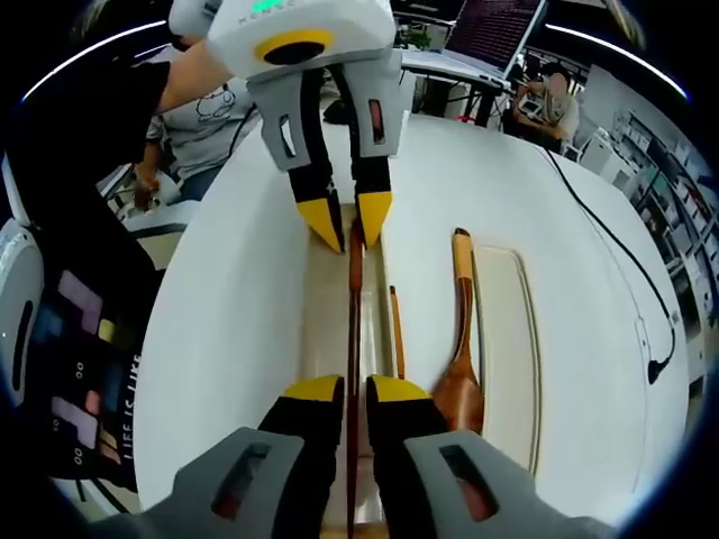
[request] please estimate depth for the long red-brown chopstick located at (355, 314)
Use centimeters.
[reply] 15.2
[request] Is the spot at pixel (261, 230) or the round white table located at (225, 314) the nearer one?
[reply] round white table located at (225, 314)
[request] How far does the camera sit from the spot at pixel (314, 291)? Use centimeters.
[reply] 16.1
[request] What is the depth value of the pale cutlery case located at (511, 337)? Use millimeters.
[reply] 144
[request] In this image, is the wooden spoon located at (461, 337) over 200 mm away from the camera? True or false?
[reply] False
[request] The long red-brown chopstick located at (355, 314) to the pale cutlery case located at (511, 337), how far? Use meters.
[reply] 0.118
